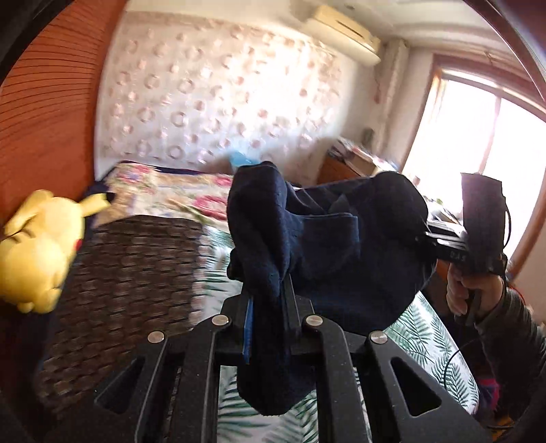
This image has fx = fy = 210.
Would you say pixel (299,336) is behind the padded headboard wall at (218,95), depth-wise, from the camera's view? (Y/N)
N
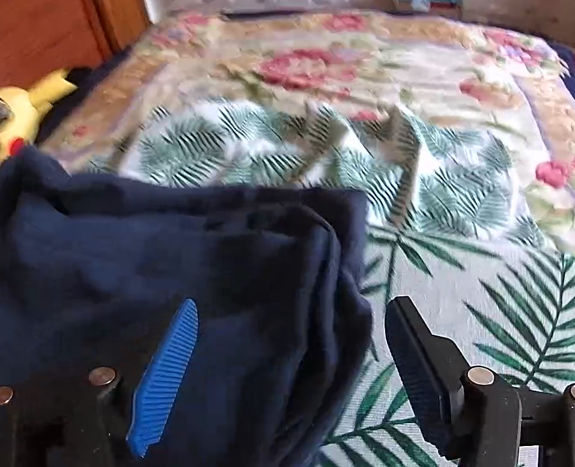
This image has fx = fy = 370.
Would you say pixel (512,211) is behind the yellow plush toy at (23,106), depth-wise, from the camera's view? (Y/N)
N
